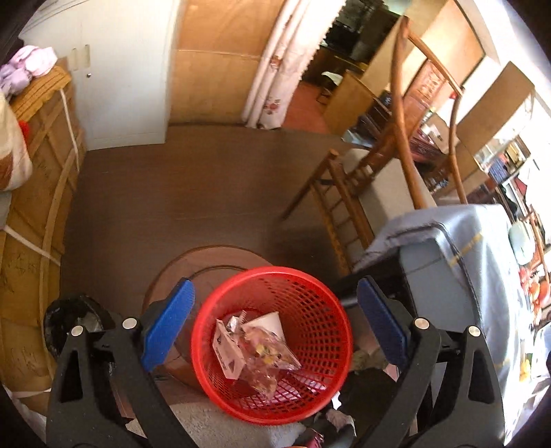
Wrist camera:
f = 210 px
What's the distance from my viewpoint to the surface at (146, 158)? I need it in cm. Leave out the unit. 90
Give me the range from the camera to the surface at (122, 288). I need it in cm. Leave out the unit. 60
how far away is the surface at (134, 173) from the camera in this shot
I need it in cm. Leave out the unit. 84
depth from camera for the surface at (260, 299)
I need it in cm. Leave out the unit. 33
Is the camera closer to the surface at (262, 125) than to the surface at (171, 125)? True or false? false
